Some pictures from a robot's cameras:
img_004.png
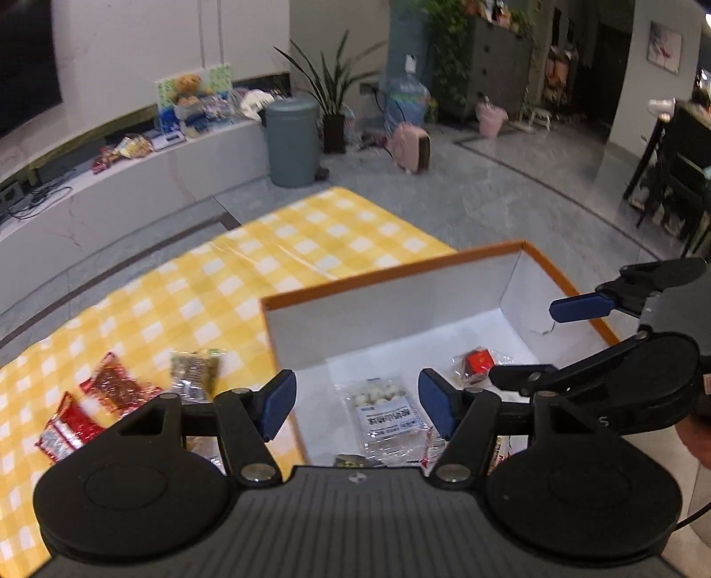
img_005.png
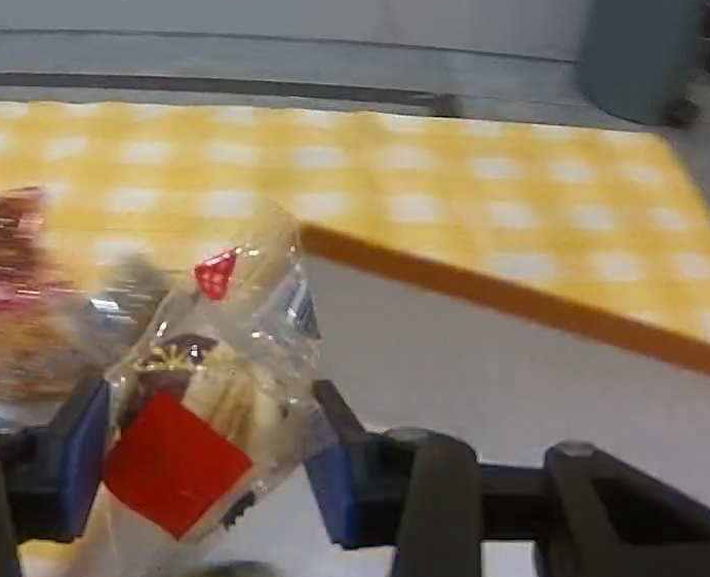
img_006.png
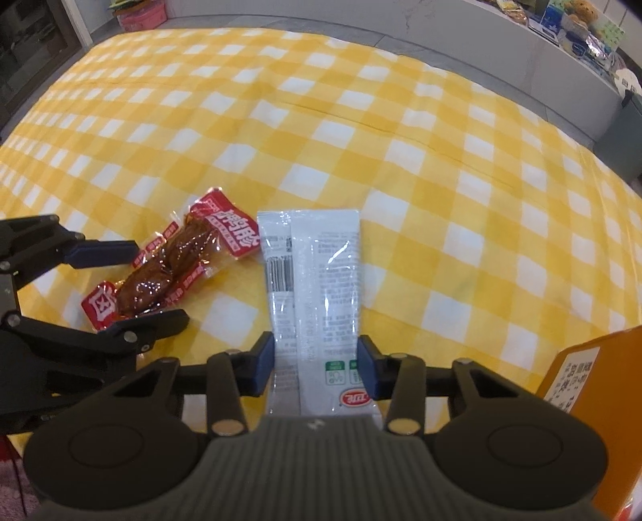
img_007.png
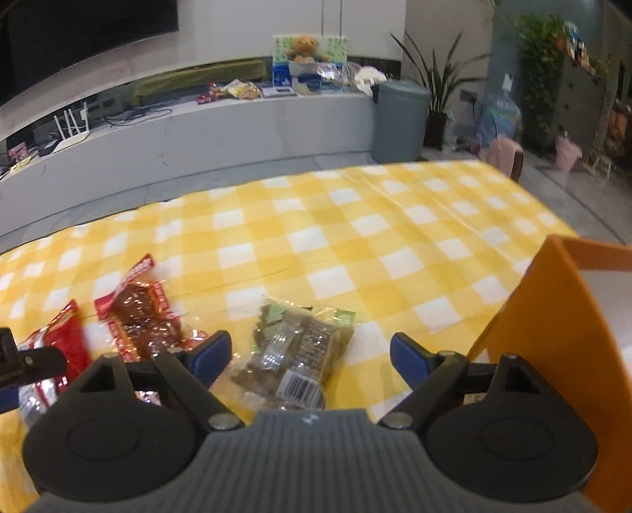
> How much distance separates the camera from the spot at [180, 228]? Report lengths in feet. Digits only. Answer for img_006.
0.6
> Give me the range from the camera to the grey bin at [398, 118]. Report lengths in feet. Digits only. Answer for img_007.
3.7
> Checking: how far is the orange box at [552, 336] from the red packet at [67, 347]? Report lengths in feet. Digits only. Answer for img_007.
0.9
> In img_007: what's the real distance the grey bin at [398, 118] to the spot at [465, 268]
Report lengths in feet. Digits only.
3.7
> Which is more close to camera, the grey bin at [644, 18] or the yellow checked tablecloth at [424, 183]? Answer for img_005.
yellow checked tablecloth
